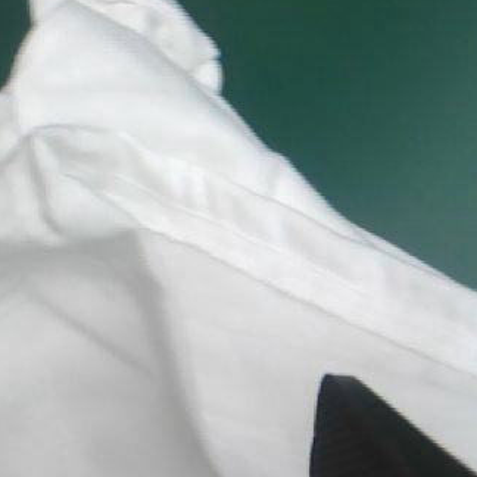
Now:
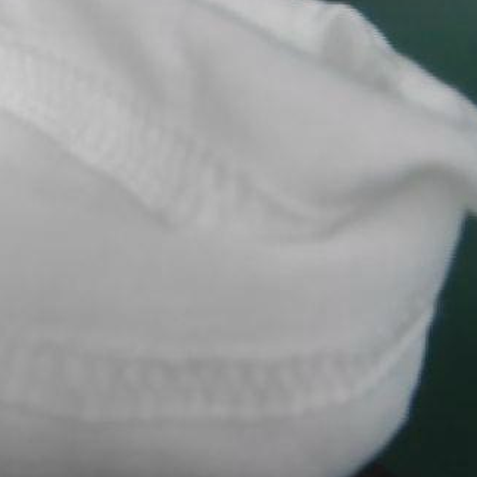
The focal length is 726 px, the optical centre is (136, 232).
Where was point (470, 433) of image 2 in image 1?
out of view
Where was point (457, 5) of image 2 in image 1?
out of view
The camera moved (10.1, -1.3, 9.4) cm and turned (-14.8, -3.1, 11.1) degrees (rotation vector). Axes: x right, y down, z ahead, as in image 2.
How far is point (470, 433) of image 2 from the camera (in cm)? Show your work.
In image 1: out of view, so can't triangulate
Estimated depth ≈ 11.1 cm
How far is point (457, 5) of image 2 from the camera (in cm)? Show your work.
In image 1: out of view, so can't triangulate
Estimated depth ≈ 10.2 cm
